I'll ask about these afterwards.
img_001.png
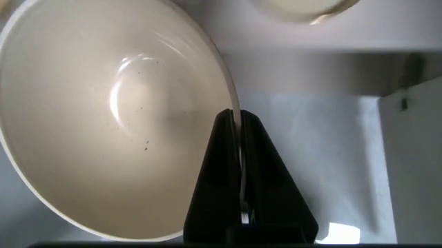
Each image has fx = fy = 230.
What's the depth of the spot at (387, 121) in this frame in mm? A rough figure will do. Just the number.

469

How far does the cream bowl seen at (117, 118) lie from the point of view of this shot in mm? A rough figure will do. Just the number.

171

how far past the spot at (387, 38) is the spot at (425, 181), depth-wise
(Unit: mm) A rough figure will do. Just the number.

122

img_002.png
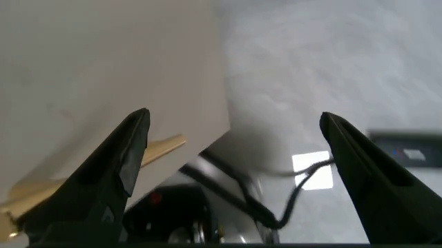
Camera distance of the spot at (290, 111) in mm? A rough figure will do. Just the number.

704

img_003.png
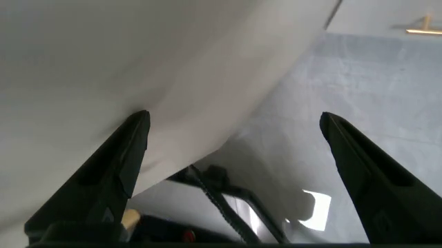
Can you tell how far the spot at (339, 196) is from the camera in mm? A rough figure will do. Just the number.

620

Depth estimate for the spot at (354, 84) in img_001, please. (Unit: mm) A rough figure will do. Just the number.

502

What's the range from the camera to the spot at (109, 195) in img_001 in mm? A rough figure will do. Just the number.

155

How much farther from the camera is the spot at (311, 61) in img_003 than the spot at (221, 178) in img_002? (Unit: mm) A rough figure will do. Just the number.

84

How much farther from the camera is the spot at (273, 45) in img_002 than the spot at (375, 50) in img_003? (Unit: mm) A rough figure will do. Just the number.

104

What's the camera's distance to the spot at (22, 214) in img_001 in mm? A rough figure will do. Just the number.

545

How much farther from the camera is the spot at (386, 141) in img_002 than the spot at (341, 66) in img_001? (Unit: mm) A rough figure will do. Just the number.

148

